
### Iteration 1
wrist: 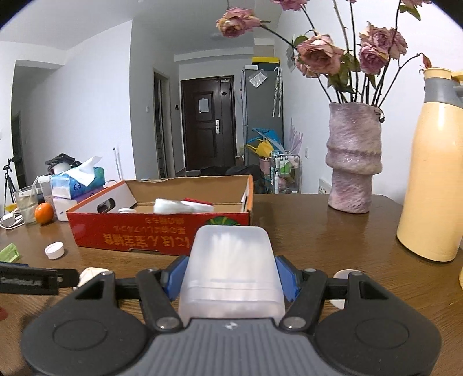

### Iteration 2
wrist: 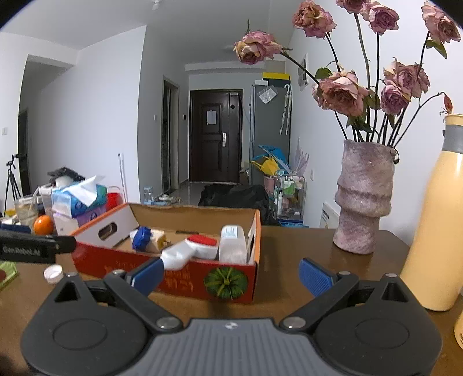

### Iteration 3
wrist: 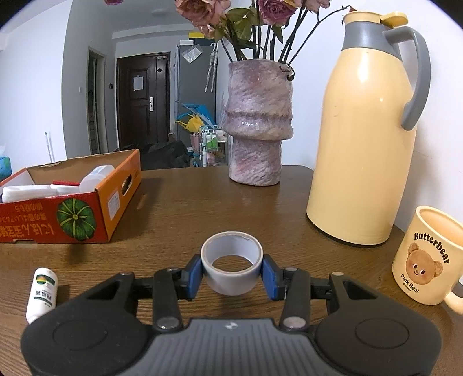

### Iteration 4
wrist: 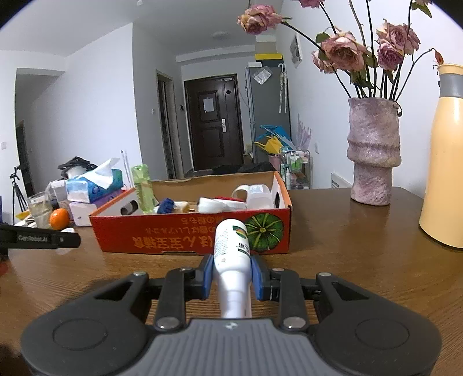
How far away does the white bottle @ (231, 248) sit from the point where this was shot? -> 0.14 m
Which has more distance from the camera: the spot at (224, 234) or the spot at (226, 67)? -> the spot at (226, 67)
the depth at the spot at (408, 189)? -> 0.54 m
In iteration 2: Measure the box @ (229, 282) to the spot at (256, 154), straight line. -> 2.74 m
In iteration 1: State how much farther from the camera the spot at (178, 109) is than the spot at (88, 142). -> 1.72 m
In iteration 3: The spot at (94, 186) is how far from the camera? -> 0.25 m
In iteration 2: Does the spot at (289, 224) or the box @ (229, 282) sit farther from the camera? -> the spot at (289, 224)
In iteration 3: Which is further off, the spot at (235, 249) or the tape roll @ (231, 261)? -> the tape roll @ (231, 261)
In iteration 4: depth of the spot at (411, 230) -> 0.29 m
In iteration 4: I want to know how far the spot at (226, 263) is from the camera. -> 0.13 m
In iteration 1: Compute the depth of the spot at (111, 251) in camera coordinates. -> 0.32 m
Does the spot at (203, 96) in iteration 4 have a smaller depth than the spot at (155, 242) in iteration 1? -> no
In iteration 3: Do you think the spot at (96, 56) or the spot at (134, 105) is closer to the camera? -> the spot at (96, 56)
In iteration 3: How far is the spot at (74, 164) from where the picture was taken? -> 0.37 m
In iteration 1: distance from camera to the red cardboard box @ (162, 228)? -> 0.29 m
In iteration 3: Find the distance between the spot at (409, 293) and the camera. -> 0.16 m
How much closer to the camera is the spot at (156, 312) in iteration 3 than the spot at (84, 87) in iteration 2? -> 2.16 m
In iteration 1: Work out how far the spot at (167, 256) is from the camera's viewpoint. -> 0.30 m
